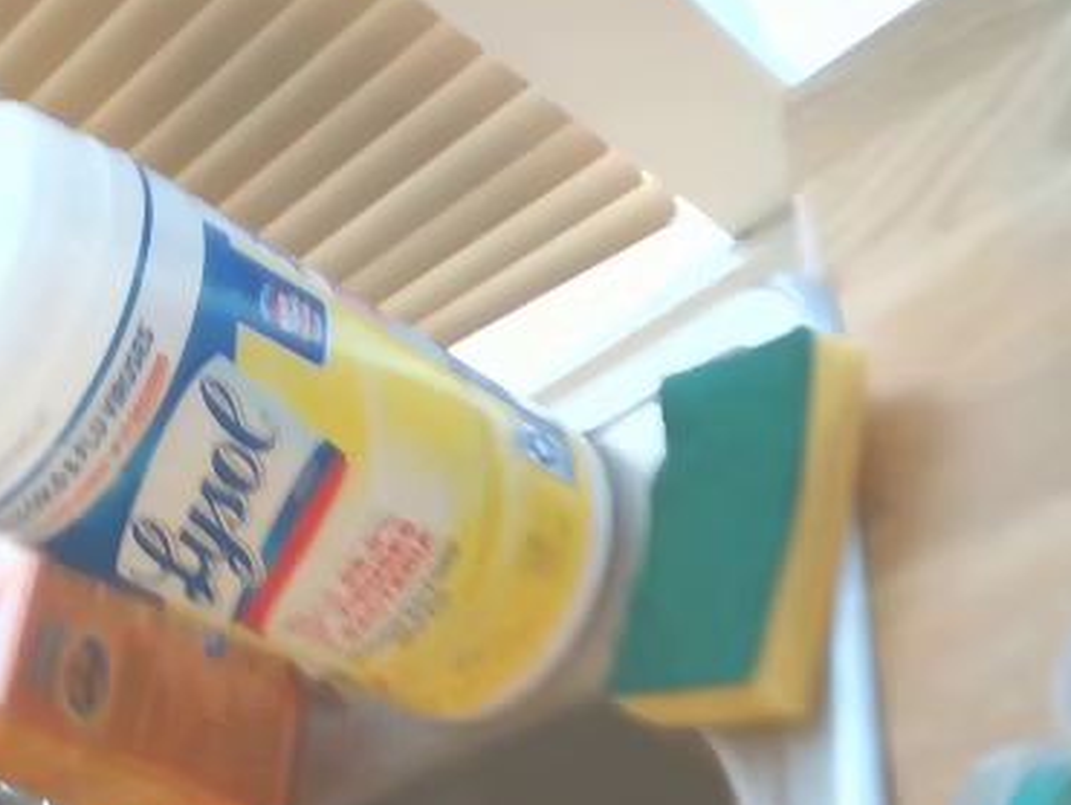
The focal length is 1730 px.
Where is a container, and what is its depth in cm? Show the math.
Position in the image: (73, 363)
Edges: (147, 593), (303, 266)
Span in the image = √((303 - 147)² + (593 - 266)²) = 362 px
Actual span ≈ 9.9 cm
Distance = focal length · actual span / span in the image = 1730 · 9.9 / 362 = 47.3 cm
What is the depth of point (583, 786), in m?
0.545
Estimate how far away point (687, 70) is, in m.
0.623
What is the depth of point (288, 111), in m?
0.657
